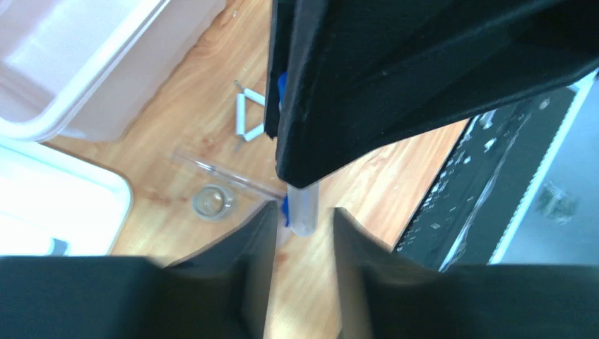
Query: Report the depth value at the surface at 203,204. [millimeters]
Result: 311 mm
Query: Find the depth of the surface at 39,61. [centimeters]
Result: 37.3 cm
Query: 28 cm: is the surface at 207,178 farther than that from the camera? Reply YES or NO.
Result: YES
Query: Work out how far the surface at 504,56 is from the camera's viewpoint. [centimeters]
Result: 7.0 cm
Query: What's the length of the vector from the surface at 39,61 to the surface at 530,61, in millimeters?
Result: 501 mm
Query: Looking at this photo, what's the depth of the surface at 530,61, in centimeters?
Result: 6.7 cm
